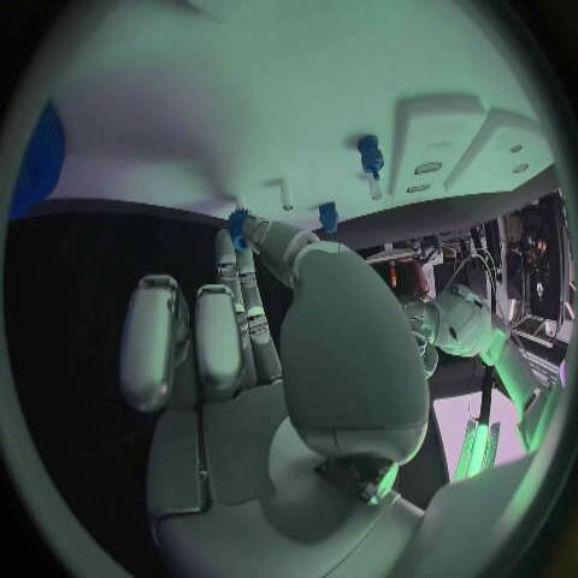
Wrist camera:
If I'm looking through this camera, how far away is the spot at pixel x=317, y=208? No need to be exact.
The depth is 18 cm.
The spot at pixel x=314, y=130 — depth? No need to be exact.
Approximately 7 cm.
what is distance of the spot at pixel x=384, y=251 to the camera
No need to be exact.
Roughly 132 cm.
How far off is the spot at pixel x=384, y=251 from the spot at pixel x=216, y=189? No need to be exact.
157 cm
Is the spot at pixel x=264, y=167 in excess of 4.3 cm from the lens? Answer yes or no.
yes
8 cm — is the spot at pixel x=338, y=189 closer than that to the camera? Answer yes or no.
no
